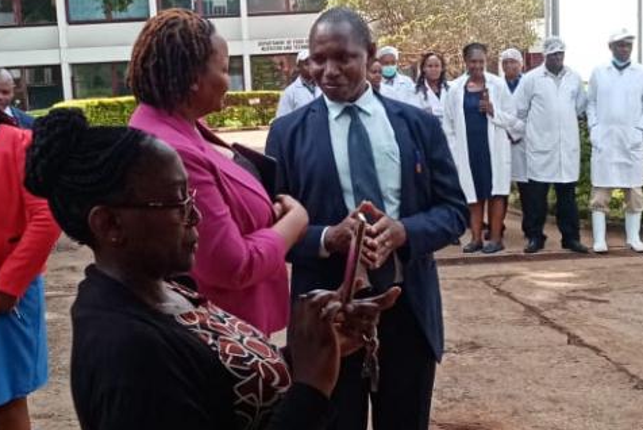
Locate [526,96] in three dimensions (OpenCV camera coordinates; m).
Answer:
(1.99, -1.15, 9.66)

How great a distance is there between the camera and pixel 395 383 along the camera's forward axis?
11.1ft

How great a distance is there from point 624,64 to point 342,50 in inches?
265

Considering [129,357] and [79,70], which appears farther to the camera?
[79,70]

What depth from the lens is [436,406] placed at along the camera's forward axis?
17.6ft

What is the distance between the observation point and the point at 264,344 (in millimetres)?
1930

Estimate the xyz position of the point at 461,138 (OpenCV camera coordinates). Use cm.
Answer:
(138, -75, 978)

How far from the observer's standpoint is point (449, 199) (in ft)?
11.3

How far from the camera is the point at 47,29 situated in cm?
3129

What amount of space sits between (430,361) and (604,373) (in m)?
2.71

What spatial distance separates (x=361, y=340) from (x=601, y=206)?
25.9 feet

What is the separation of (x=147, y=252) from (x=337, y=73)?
5.20 feet

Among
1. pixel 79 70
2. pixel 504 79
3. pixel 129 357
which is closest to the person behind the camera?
pixel 129 357

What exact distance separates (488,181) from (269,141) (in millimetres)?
6353

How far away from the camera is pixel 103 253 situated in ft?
6.04

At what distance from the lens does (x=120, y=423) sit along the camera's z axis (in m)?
1.62

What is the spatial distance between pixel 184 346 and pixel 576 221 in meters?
8.26

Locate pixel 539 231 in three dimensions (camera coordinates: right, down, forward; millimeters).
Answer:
(2089, 160, 9538)

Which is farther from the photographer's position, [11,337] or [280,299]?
[11,337]

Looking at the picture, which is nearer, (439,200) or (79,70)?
(439,200)

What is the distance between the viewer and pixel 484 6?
25.3 metres

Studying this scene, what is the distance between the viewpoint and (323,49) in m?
3.26

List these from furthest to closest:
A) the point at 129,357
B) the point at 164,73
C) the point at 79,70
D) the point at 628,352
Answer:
the point at 79,70 > the point at 628,352 > the point at 164,73 > the point at 129,357
